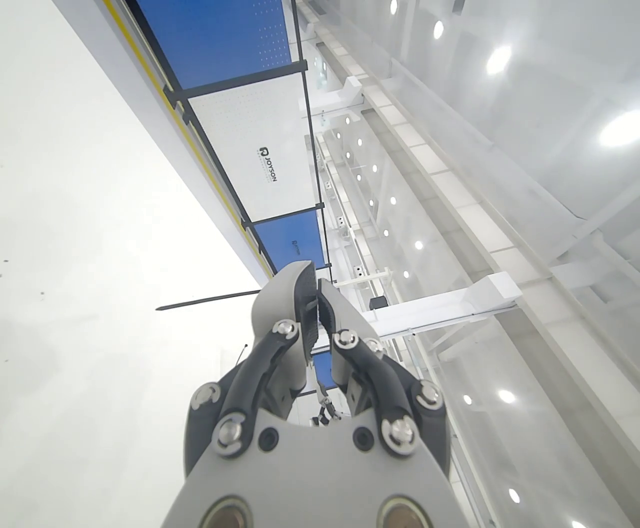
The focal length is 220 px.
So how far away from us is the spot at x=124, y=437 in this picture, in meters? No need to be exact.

Approximately 0.21 meters.

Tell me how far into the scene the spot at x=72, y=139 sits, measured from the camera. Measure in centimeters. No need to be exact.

The depth is 21 centimeters.

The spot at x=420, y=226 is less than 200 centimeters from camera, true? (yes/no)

no

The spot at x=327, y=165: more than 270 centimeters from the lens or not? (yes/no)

yes

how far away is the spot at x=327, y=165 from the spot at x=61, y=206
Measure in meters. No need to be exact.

approx 5.50 meters

